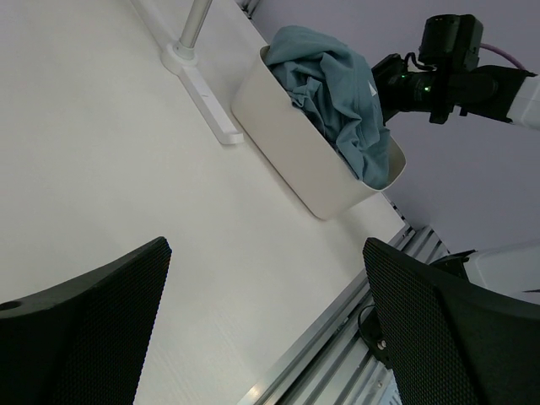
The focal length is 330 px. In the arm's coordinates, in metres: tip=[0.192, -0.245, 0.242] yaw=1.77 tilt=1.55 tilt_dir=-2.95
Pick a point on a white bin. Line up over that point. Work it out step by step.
White bin: pixel (293, 145)
Where the gripper would land: (132, 356)
Error right in the image ~ 0.139 m
Error up in the image ~ 0.309 m
Image right, in the arm's axes = (cos(yaw), sin(yaw)) = (cos(1.77), sin(1.77)) = (-0.198, 0.980)
Image up, in the arm's axes = (-sin(yaw), cos(yaw)) = (-0.980, -0.198)
Move = error right * image right + error up * image up = 0.139 * (-0.198, 0.980) + 0.309 * (-0.980, -0.198) = (-0.330, 0.075) m
New position = tip + move = (0.192, -0.245) + (-0.330, 0.075) = (-0.138, -0.170) m
Length of the move = sqrt((-0.330)**2 + 0.075**2) = 0.338 m
Lined up to begin with (within 0.02 m)? 0.338 >= 0.02, so no
